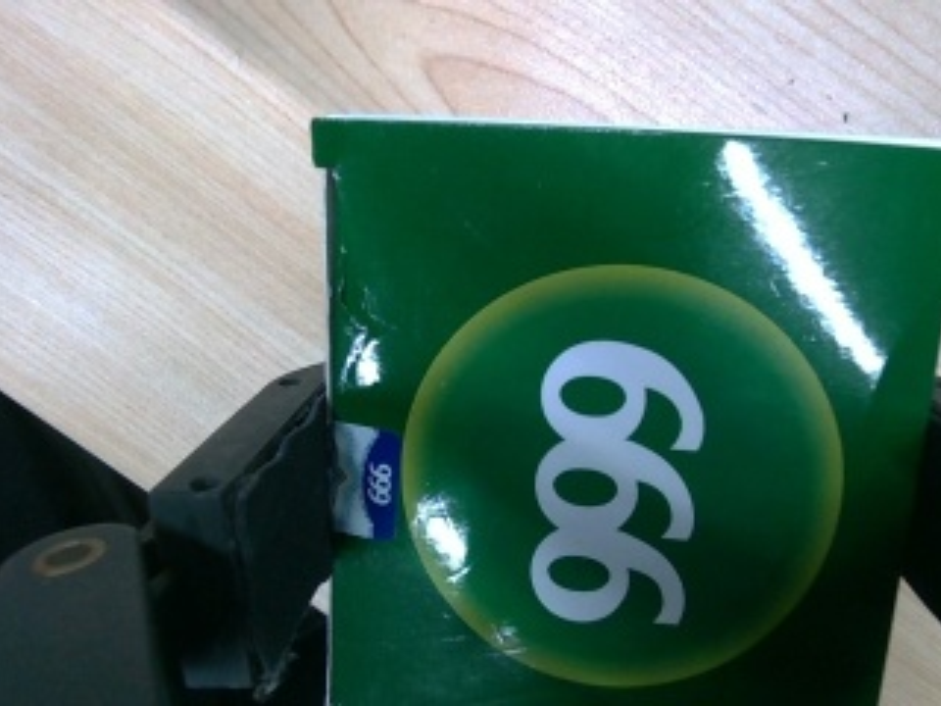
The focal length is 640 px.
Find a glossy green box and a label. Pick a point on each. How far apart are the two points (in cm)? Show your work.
Glossy green box: at (639, 301), depth ≈ 7.4 cm
Label: at (621, 442), depth ≈ 7.7 cm
Offset across the image ≈ 1.7 cm
Depth offset = 7.7 − 7.4 = 0.3 cm
Straight-line distance = √(offset across the image² + depth offset²) = √(1.7² + 0.3²) = 1.7 cm
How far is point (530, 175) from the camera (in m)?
0.072
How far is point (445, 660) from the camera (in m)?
0.084
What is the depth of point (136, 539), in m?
0.064
